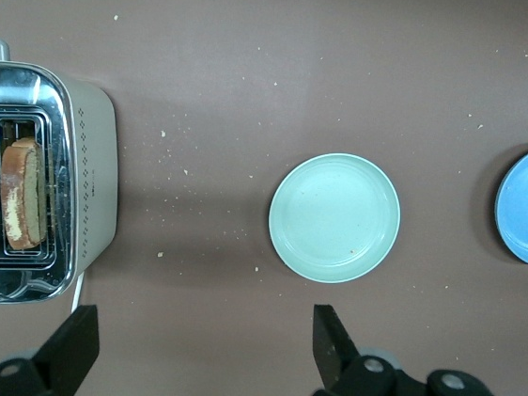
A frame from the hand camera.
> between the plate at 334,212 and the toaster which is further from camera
the plate
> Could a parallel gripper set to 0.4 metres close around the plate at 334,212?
yes
